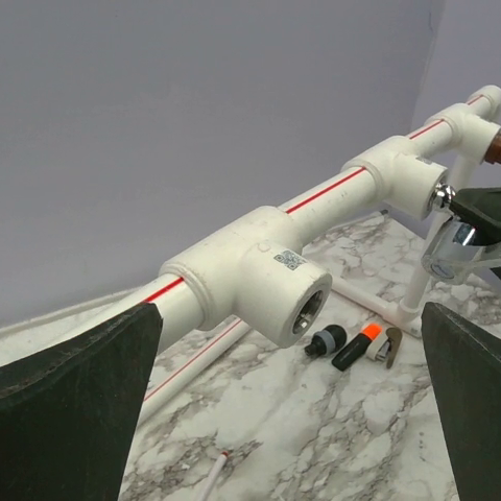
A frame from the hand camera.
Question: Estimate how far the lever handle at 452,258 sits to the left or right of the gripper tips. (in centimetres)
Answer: Right by 9.2 centimetres

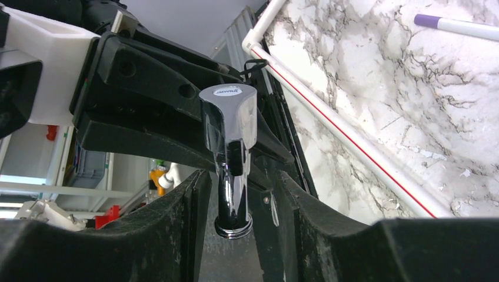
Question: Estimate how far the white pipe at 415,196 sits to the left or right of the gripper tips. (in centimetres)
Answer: Right by 18.1 centimetres

